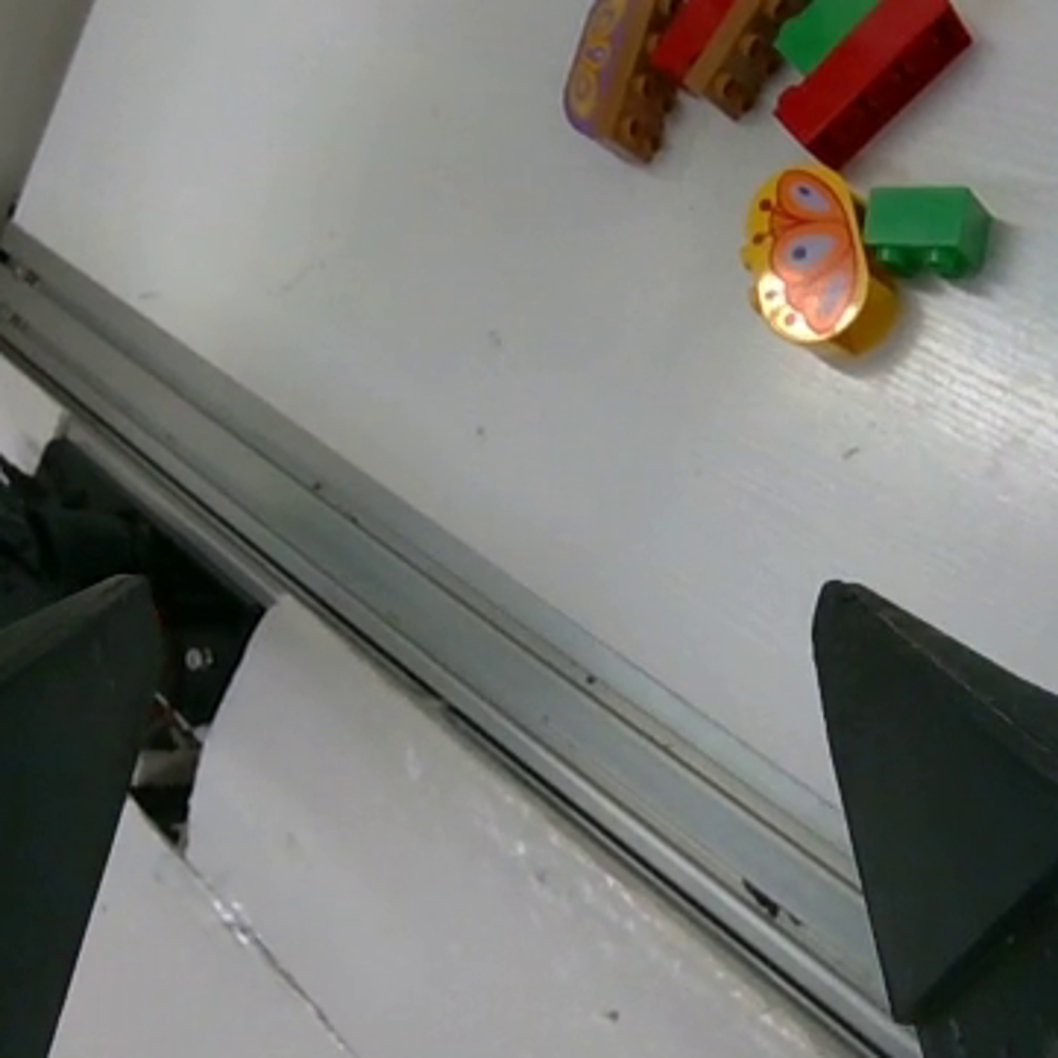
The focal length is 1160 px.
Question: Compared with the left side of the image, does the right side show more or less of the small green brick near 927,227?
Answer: More

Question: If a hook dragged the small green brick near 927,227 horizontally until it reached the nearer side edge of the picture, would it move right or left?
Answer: Right

